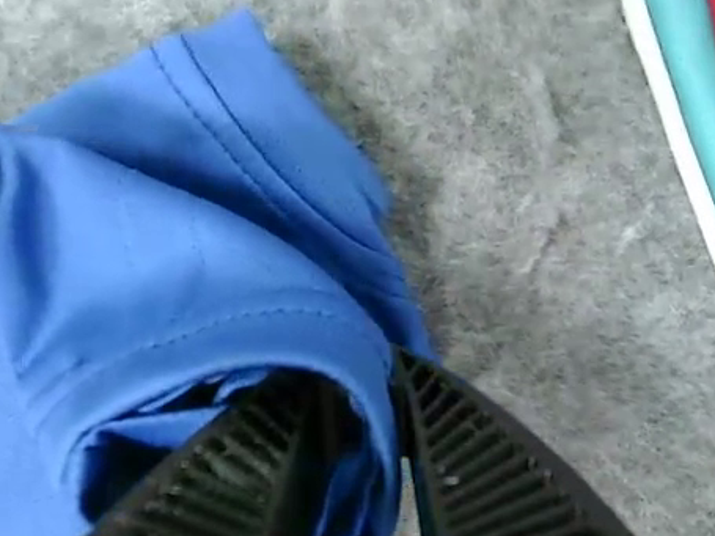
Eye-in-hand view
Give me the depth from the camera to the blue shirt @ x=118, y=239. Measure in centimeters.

around 13.3 cm

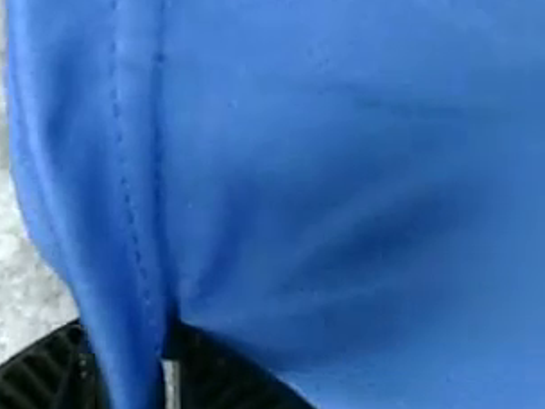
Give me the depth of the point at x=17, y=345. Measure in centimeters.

around 11.7 cm

